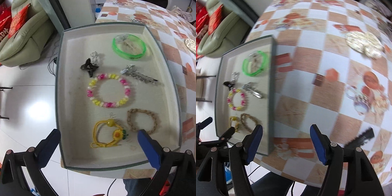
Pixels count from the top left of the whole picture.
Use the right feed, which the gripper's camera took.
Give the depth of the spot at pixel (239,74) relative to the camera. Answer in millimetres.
242 mm

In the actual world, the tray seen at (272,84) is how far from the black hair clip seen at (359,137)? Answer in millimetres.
232 mm

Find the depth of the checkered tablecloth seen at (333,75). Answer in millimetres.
185 mm

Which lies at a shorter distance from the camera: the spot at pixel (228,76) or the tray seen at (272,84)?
The tray seen at (272,84)

